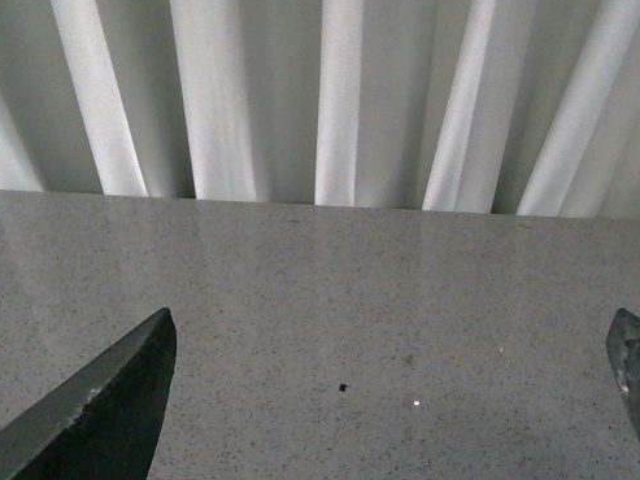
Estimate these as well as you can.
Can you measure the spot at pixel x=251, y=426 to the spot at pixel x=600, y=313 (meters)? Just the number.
0.35
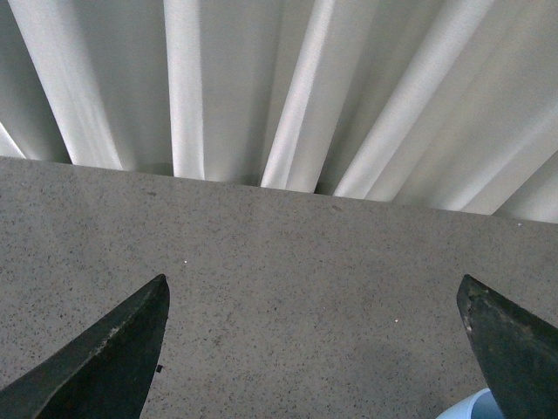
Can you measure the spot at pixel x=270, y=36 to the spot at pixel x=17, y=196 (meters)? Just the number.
0.40
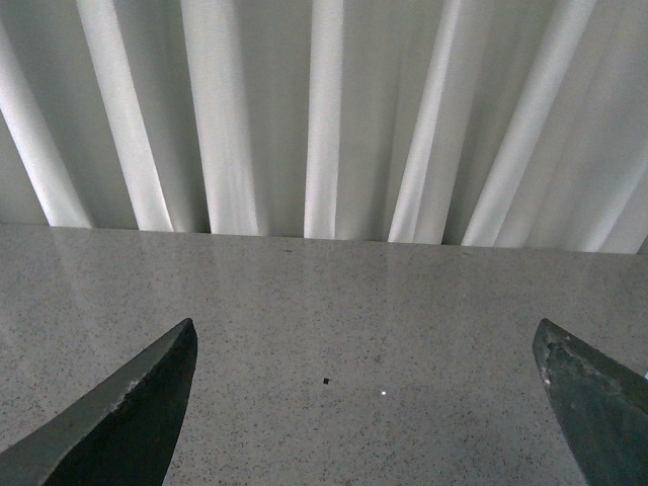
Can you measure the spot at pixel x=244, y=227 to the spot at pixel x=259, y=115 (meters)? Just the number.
0.18
